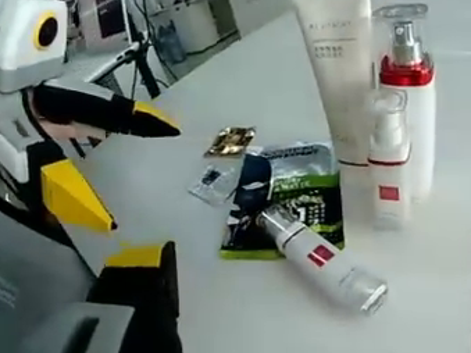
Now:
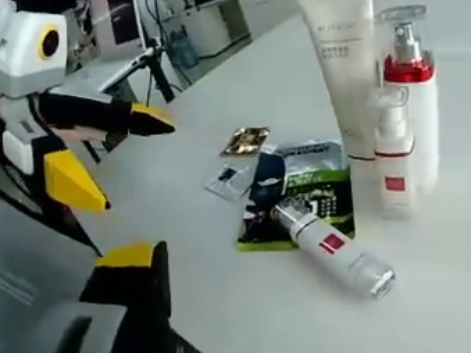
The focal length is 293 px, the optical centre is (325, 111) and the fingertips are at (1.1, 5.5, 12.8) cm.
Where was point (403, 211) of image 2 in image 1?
[396, 222]
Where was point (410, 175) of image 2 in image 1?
[405, 185]
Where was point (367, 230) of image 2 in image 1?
[357, 240]
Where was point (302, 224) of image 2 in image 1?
[290, 233]
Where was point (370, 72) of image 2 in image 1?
[365, 74]
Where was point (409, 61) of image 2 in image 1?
[407, 63]
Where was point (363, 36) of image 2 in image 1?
[359, 36]
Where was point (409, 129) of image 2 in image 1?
[406, 136]
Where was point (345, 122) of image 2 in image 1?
[337, 127]
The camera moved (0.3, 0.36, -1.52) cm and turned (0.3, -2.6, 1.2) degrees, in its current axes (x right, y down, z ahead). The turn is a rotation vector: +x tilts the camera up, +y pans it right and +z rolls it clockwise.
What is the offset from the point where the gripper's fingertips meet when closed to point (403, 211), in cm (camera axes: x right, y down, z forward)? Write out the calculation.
In image 1: (396, 222)
Lens distortion: large, but it has little effect on this depth
With the camera's turn undone = (396, 222) rotated by (-0.3, 2.6, -1.2) degrees = (413, 223)
Disparity in y = 223 - 211 = 12 px
Pixels from centre = 223 - 111 = 112 px
Depth = (focal length · move down - pixels from centre · move ahead) / disparity = (293 · 0.36 - 112 · (-1.52)) / 12 = (105.48 - (-170.24)) / 12 = 275.72 / 12 = 23.0 cm
Right of the camera ≈ 6.5 cm
Down from the camera ≈ 8.4 cm
From the fingertips = (right, down, depth) - fingertips = (6.5, 8.4, 23.0) - (1.1, 5.5, 12.8) = (5.4, 2.9, 10.2) cm
Is that point where the fingertips would close? no
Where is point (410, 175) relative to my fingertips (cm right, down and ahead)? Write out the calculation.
In image 1: (405, 185)
Lens distortion: small
With the camera's turn undone = (405, 185) rotated by (-0.3, 2.6, -1.2) degrees = (421, 186)
Disparity in x = 421 - 410 = 11 px
Pixels from centre = 421 - 325 = 96 px
Depth = (focal length · move right - pixels from centre · move ahead) / disparity = (293 · 0.3 - 96 · (-1.52)) / 11 = (87.9 - (-145.92)) / 11 = 233.82 / 11 = 21.3 cm
Right of the camera ≈ 6.5 cm
Down from the camera ≈ 4.9 cm
From the fingertips = (right, down, depth) - fingertips = (6.5, 4.9, 21.3) - (1.1, 5.5, 12.8) = (5.4, -0.6, 8.5) cm
Is that point where the fingertips would close? no
